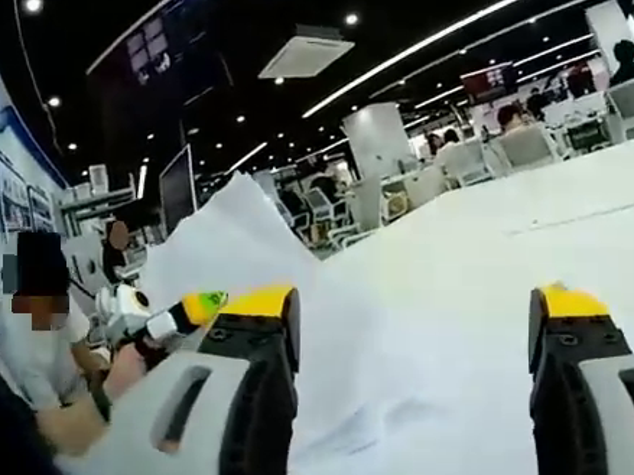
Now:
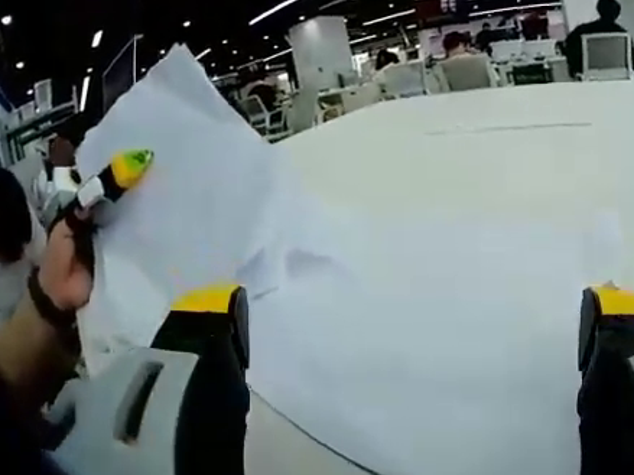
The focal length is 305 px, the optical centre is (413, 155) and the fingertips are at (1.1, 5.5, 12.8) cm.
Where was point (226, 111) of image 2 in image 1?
[289, 242]
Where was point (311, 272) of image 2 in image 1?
[407, 423]
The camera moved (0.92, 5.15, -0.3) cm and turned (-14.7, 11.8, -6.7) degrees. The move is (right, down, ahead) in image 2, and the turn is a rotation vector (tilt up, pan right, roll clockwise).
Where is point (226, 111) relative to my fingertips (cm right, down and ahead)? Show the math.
Same point in image 1: (289, 242)
Lens distortion: too large to triangulate
Depth by eye ≈ 25.9 cm
Right of the camera ≈ -18.6 cm
Down from the camera ≈ -4.3 cm
Offset = (right, down, depth) - fingertips = (-18.6, -4.3, 25.9) - (1.1, 5.5, 12.8) = (-19.7, -9.8, 13.1) cm
Between the fingers? no
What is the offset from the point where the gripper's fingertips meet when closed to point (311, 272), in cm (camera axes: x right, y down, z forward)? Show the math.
Same point in image 1: (407, 423)
Lens distortion: too large to triangulate
Depth by eye ≈ 20.2 cm
Right of the camera ≈ -7.4 cm
Down from the camera ≈ 8.5 cm
Offset = (right, down, depth) - fingertips = (-7.4, 8.5, 20.2) - (1.1, 5.5, 12.8) = (-8.5, 3.0, 7.4) cm
Between the fingers? no
